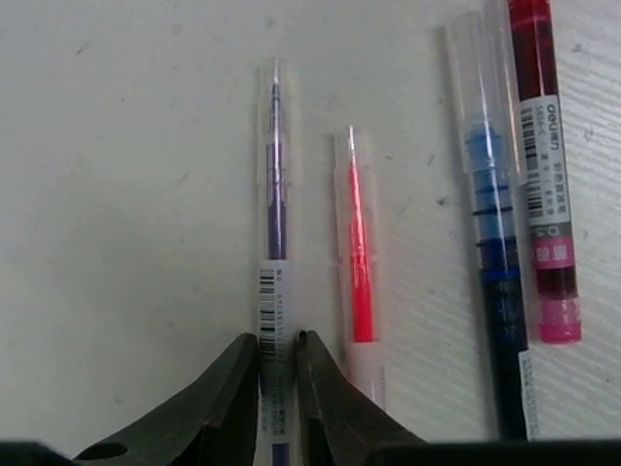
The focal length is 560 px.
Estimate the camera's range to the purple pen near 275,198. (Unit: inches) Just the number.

5.9

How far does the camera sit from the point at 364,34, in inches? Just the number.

5.8

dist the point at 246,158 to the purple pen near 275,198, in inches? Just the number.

0.5

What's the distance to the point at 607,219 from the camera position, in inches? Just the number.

5.4

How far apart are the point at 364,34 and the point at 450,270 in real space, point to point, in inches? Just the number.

2.5

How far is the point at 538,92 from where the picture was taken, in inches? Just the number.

5.2

